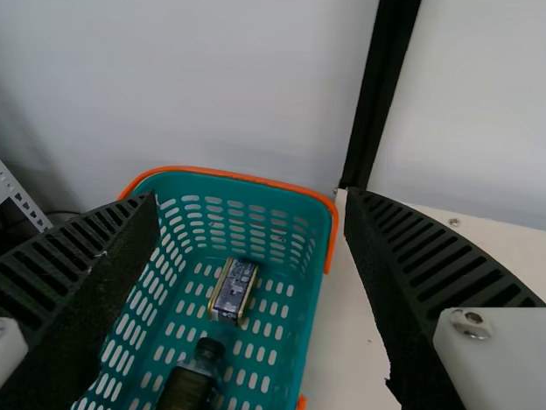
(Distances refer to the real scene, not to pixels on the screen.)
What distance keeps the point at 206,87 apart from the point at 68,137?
388 mm

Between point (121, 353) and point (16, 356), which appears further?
point (121, 353)

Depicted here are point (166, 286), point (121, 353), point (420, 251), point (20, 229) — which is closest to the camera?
point (420, 251)

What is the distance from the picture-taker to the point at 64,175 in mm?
843

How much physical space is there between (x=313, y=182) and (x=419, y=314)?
52.8cm

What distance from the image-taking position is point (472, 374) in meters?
0.06

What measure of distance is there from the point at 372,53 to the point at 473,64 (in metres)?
0.13

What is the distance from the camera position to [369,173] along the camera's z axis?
19.74 inches

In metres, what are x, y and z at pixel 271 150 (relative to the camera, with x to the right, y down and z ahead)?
(-0.002, -0.093, 0.577)

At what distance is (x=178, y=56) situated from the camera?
0.50m

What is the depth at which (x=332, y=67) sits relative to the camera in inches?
17.34

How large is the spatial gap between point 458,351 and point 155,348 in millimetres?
529

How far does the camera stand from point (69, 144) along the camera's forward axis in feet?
2.42

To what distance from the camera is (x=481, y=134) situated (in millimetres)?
449

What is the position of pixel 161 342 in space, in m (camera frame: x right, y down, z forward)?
(-0.169, 0.208, 0.517)

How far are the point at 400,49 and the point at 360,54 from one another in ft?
0.21

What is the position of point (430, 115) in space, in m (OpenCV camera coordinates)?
(0.210, -0.119, 0.448)

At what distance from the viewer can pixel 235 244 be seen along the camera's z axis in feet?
1.91

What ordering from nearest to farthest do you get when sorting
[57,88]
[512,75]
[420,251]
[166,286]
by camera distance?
[420,251], [512,75], [166,286], [57,88]

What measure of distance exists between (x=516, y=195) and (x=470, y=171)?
0.08 metres

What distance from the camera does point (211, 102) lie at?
54.0cm

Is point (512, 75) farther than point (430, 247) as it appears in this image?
Yes

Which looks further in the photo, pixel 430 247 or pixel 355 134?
pixel 355 134
